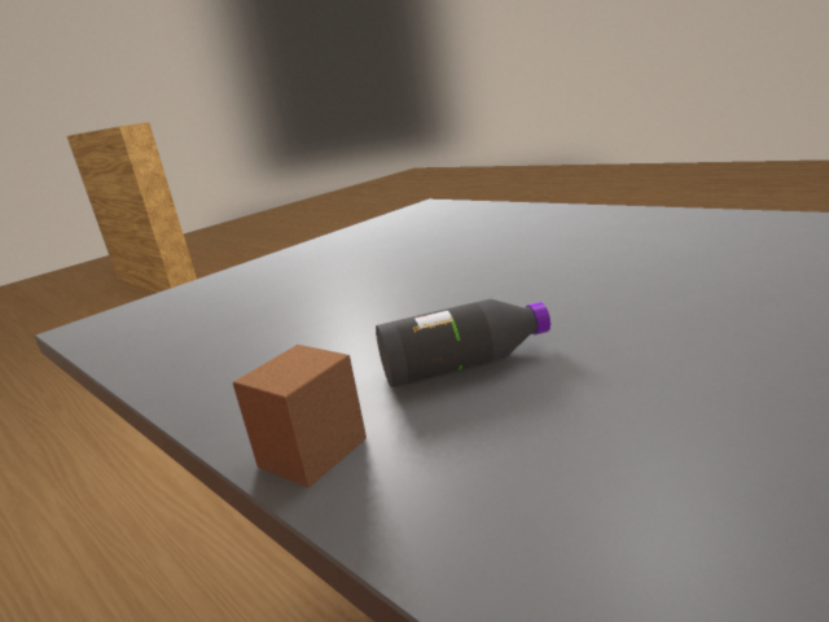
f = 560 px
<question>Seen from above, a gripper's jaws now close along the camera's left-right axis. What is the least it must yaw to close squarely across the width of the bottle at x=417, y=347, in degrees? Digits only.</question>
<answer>78</answer>
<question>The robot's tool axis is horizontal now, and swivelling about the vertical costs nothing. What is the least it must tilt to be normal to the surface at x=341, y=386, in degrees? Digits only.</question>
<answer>0</answer>
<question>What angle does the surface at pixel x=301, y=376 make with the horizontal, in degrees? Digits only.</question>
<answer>1</answer>
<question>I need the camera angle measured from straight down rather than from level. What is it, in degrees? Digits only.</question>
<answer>69</answer>
